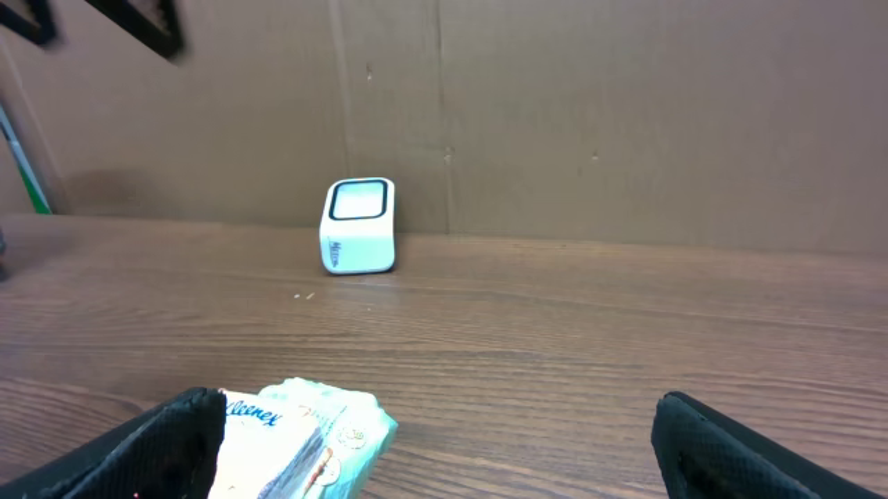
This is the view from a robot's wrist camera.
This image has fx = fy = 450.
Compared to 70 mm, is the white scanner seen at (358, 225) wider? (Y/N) Y
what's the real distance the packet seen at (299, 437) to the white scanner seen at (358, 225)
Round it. 39 cm
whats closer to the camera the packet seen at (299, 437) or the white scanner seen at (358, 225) The packet
